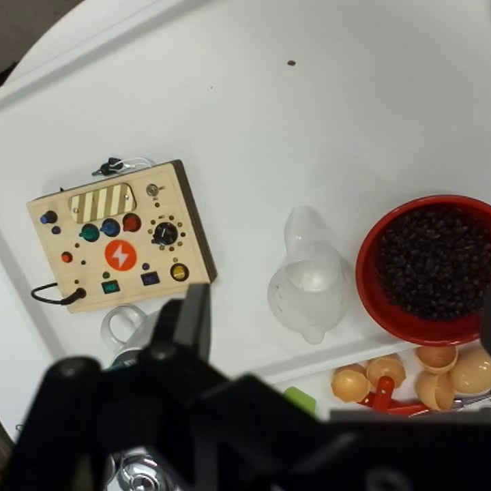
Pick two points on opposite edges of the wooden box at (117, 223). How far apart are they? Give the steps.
True span ≈ 15.0 cm
Edges: (105, 179), (139, 301)
Span in pixels = sqrt((139 - 105)^2 + (301 - 179)^2) = 127 px
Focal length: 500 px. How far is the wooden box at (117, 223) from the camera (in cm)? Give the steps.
Distance from the camera = focal length * true span / span in pixels = 500 * 15.0 / 127 = 59.1 cm
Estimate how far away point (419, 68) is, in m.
0.490
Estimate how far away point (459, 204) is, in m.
0.479
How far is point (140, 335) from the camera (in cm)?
58.3
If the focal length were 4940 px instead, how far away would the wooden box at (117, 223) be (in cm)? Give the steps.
Distance from the camera = focal length * true span / span in pixels = 4940 * 15.0 / 127 = 583.5 cm
